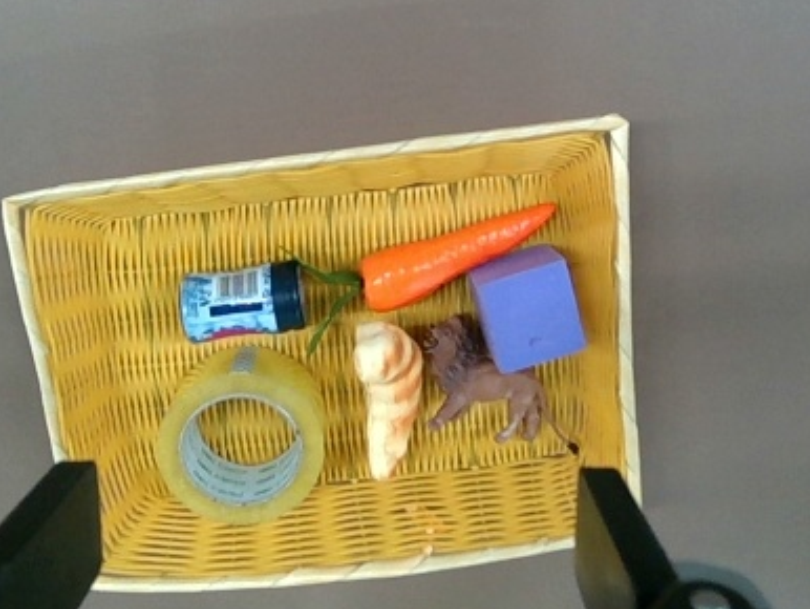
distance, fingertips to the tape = 43.9 centimetres.
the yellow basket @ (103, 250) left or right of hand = Left.
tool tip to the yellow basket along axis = 39.9 centimetres.
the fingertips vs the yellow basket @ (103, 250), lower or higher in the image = Lower.
